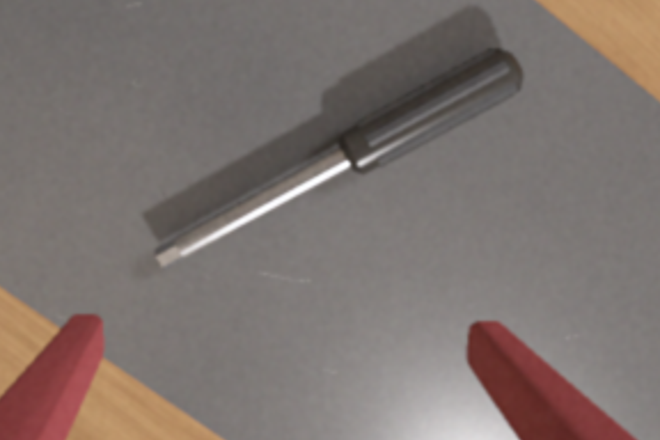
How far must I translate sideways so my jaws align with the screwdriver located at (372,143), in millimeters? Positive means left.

-38

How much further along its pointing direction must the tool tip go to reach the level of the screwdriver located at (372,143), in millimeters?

107

